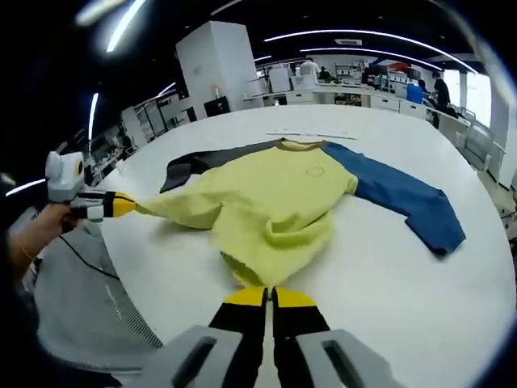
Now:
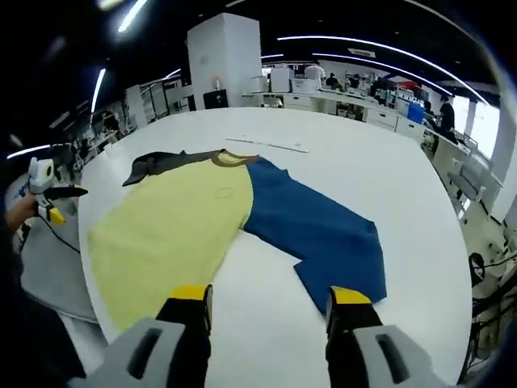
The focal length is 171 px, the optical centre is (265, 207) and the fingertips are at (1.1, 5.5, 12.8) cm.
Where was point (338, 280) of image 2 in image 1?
[438, 229]
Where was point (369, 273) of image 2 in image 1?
[453, 223]
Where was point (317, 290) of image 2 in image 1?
[430, 238]
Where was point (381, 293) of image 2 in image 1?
[462, 237]
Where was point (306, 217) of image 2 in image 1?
[396, 184]
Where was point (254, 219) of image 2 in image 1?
[360, 189]
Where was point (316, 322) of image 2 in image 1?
[433, 259]
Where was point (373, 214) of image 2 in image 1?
[436, 183]
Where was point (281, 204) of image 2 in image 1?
[373, 176]
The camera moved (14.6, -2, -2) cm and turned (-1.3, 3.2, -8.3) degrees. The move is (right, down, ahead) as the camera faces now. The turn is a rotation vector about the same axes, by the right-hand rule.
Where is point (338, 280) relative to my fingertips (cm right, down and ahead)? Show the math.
In image 1: (438, 229)
Lens distortion: too large to triangulate
Depth ≈ 17.3 cm
Right of the camera ≈ 8.5 cm
Down from the camera ≈ 8.4 cm
From the fingertips = (right, down, depth) − fingertips = (8.5, 8.4, 17.3) − (1.1, 5.5, 12.8) = (7.4, 2.9, 4.5) cm
Between the fingers? no
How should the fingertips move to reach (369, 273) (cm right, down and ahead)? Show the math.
In image 1: (453, 223)
Lens distortion: too large to triangulate
Depth ≈ 17.0 cm
Right of the camera ≈ 12.7 cm
Down from the camera ≈ 8.1 cm
From the fingertips = (right, down, depth) − fingertips = (12.7, 8.1, 17.0) − (1.1, 5.5, 12.8) = (11.6, 2.6, 4.2) cm
Between the fingers? no
